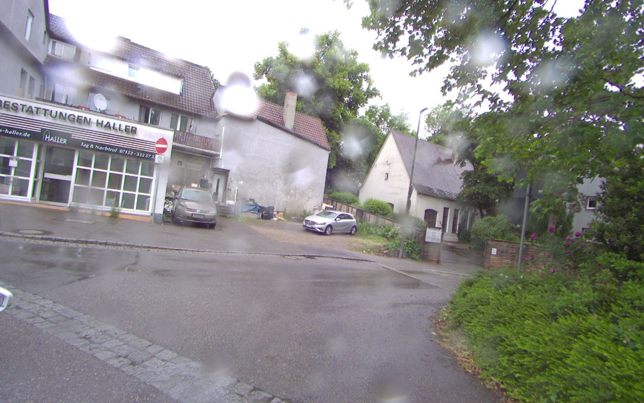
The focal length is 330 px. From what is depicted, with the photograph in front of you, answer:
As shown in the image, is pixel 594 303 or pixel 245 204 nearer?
pixel 594 303

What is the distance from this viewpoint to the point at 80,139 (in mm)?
12752

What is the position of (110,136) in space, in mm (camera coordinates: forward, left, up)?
(13158, 8465, 2844)

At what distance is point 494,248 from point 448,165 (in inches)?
687

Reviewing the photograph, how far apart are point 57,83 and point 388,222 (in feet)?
73.1

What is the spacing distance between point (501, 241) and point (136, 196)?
20.1 m

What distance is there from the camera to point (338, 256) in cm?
1426

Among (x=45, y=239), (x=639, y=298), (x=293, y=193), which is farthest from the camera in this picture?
(x=293, y=193)

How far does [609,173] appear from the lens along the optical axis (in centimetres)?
460

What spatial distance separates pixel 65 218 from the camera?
10.6 m

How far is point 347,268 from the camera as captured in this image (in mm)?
11189

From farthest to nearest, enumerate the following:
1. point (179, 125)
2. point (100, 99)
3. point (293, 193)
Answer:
point (293, 193), point (179, 125), point (100, 99)

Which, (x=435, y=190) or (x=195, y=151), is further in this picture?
(x=435, y=190)

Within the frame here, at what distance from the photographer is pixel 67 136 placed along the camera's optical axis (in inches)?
477

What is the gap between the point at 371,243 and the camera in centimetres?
1918

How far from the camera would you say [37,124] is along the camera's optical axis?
41.5 feet

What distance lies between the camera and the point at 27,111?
12.1 meters

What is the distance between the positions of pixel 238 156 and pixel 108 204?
41.8 feet

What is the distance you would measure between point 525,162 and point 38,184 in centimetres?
1598

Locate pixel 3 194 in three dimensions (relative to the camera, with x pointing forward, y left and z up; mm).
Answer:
(11936, 11522, 547)

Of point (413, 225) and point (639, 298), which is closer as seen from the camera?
point (639, 298)

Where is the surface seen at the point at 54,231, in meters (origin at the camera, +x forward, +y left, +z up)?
(8.27, 6.72, -0.49)

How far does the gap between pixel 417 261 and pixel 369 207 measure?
25.6 feet
